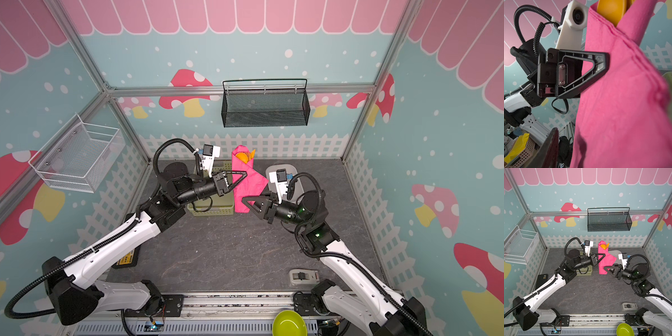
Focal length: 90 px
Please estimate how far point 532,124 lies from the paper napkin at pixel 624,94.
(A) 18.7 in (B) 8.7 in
A
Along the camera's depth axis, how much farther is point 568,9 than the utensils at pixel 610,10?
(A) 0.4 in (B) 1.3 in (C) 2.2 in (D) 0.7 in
C
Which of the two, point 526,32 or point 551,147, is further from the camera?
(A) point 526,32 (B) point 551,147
A
